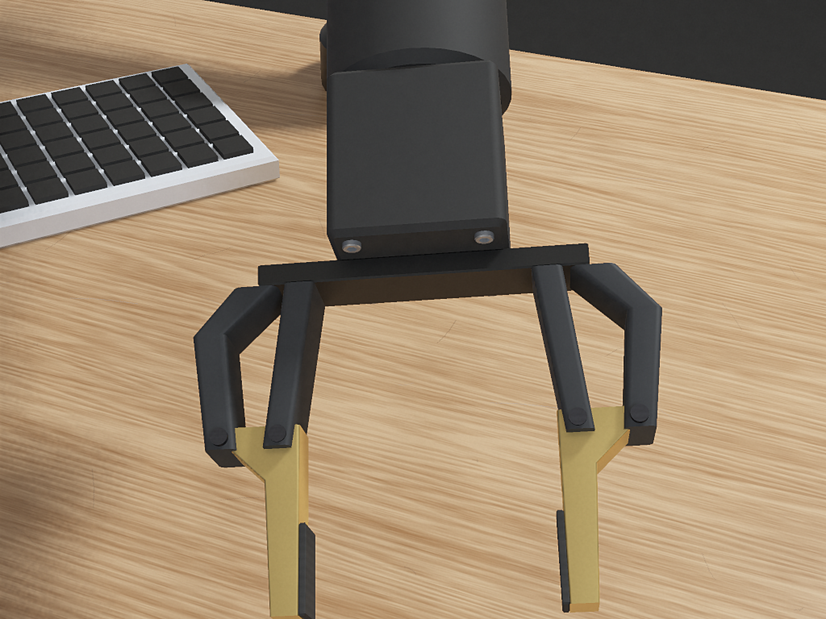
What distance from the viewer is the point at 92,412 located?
0.511m

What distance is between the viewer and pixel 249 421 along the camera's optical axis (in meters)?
0.506

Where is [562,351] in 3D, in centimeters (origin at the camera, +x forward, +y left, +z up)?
(32.5, -3.7, -1.1)

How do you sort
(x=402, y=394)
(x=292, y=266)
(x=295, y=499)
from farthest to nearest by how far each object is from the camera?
(x=402, y=394) > (x=292, y=266) > (x=295, y=499)

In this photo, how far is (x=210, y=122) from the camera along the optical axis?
68.1 cm

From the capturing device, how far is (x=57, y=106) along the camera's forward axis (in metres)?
0.701

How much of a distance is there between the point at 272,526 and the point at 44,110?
0.435 metres

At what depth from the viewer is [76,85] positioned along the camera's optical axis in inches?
29.71

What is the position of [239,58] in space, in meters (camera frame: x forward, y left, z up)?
(0.786, 0.105, 0.152)

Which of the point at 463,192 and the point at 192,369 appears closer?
the point at 463,192

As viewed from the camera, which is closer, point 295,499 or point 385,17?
point 295,499

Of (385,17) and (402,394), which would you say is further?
(402,394)

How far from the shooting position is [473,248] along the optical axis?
338 mm

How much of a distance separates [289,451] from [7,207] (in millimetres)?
335

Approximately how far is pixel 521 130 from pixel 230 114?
15.7 cm

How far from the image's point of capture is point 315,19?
0.836 metres

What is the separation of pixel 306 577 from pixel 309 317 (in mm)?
67

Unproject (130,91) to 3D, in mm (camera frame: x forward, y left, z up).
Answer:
(710, 154, 119)

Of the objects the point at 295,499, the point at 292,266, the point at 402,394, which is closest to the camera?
the point at 295,499

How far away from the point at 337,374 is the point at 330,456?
5.0cm

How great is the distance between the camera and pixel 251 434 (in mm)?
329

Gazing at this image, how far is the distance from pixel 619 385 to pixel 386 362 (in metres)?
0.096

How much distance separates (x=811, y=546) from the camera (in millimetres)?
452
